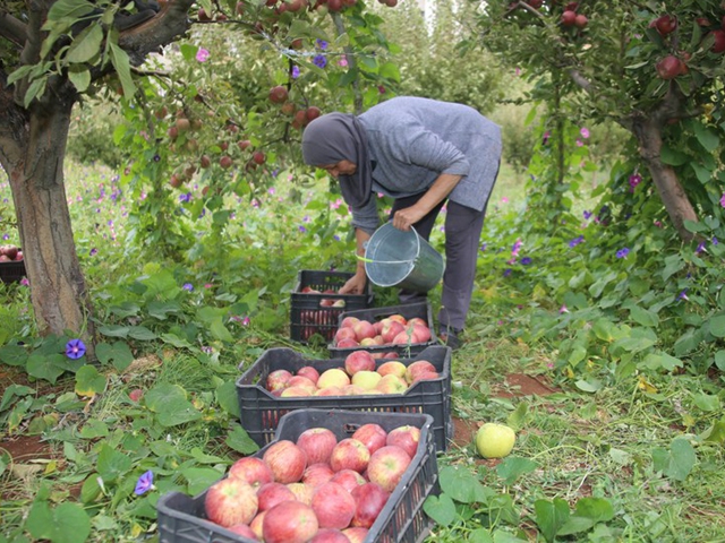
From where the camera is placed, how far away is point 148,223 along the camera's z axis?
4355 mm

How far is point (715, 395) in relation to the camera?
2437mm

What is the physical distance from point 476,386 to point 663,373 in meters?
0.78

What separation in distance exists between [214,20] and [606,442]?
211 cm

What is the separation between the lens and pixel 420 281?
320 cm

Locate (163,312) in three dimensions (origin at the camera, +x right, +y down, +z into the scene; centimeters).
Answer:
(-86, 18, 288)

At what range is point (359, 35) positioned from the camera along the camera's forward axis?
143 inches

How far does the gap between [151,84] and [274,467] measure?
299 cm

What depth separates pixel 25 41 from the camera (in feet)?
7.74

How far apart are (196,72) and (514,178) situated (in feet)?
23.6

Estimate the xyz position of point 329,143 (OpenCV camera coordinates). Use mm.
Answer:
(-142, -548, 2818)

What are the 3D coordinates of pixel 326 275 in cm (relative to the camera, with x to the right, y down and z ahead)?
(-20, 2, 373)

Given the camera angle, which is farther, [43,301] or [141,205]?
[141,205]

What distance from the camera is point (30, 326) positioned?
2.74 metres

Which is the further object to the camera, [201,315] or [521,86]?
[521,86]

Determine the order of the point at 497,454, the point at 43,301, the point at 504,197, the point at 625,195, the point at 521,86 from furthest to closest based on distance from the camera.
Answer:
the point at 521,86 > the point at 504,197 > the point at 625,195 > the point at 43,301 > the point at 497,454

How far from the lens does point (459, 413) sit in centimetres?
245

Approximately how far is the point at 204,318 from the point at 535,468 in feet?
5.15

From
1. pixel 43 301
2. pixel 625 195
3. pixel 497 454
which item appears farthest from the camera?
pixel 625 195

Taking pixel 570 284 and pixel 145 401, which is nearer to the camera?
pixel 145 401

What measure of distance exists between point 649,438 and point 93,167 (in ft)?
25.9

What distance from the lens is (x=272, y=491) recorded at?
1.54m

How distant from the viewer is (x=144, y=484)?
176 cm
